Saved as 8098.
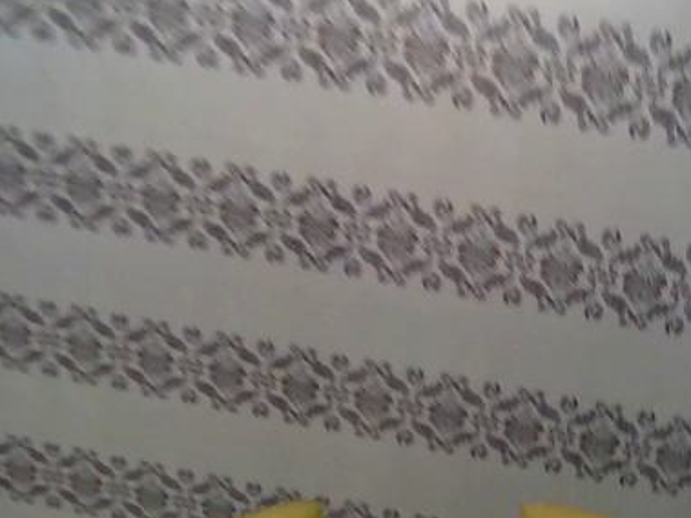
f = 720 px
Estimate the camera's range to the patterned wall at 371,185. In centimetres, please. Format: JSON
{"estimate_cm": 51.1}
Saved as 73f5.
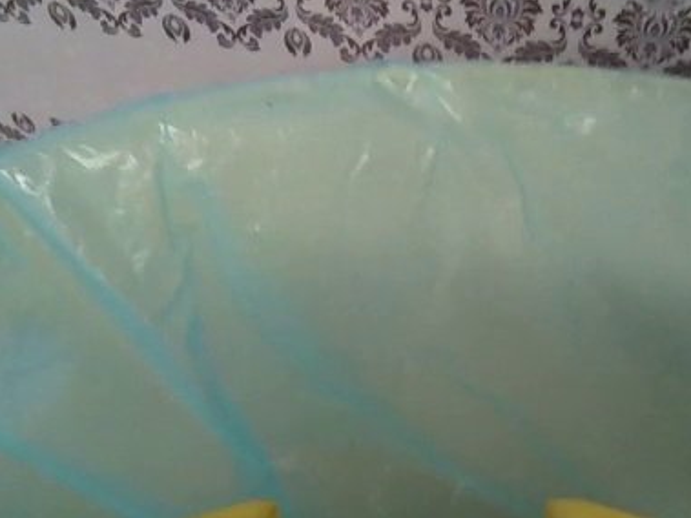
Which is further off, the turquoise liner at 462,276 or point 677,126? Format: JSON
{"estimate": "turquoise liner at 462,276"}
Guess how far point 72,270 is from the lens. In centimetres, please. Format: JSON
{"estimate_cm": 11.0}
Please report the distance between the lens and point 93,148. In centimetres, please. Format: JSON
{"estimate_cm": 10.6}
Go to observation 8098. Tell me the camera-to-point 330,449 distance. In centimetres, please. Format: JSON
{"estimate_cm": 58.7}
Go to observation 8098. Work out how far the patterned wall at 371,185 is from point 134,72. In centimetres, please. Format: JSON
{"estimate_cm": 18.4}
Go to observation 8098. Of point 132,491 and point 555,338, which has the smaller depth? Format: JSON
{"estimate": "point 555,338"}
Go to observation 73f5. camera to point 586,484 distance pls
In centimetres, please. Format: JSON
{"estimate_cm": 14.7}
